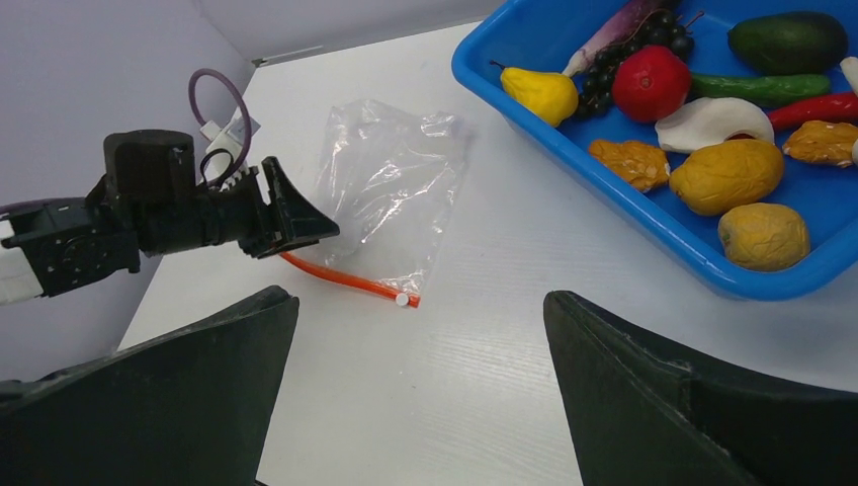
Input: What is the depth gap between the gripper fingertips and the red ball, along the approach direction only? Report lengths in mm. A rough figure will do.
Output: Around 302 mm
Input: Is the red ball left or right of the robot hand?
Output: Right
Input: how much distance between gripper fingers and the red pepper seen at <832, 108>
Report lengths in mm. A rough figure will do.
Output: Around 444 mm
